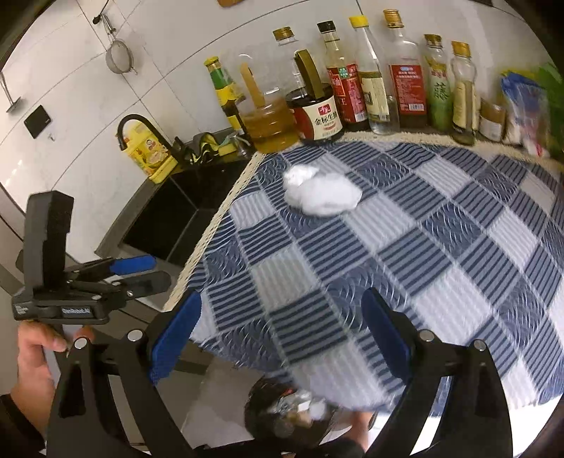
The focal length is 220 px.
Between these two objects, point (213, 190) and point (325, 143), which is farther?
point (213, 190)

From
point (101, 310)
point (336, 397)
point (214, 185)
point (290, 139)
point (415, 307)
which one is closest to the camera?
point (101, 310)

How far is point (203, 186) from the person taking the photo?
68.6cm

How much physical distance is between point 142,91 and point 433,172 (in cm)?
92.3

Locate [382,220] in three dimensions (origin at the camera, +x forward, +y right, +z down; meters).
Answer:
(0.266, 0.139, -0.019)

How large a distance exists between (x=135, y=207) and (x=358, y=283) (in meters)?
0.74

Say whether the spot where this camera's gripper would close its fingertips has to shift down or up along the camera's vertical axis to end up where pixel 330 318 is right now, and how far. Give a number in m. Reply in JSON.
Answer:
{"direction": "down", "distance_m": 0.056}

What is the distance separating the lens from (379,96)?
0.30 meters

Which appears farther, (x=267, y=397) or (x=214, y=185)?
(x=214, y=185)

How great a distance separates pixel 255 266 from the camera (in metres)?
0.30

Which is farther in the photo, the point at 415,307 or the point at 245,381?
the point at 245,381

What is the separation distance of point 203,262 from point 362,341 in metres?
0.27

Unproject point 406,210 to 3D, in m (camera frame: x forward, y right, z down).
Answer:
(0.257, 0.173, -0.031)

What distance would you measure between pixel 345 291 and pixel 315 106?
327 mm

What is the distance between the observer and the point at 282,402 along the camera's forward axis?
0.48m

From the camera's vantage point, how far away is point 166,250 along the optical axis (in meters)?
0.73

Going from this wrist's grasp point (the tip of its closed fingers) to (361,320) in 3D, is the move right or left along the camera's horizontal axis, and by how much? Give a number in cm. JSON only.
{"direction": "right", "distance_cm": 8.6}

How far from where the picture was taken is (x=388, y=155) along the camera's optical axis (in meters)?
0.33

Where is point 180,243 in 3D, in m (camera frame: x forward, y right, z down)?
(0.752, -0.369, 0.036)

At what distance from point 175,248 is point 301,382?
2.323ft

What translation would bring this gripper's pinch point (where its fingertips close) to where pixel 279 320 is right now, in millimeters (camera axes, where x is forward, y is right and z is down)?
(112, -1, 65)

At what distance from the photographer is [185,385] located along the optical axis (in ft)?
3.03

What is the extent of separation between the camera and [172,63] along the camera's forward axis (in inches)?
17.47

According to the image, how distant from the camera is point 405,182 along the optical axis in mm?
286

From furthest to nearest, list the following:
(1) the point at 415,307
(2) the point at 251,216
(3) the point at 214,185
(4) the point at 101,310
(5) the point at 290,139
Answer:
(3) the point at 214,185 → (5) the point at 290,139 → (2) the point at 251,216 → (1) the point at 415,307 → (4) the point at 101,310

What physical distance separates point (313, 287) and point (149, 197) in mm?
686

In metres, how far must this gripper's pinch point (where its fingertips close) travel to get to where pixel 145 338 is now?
0.08
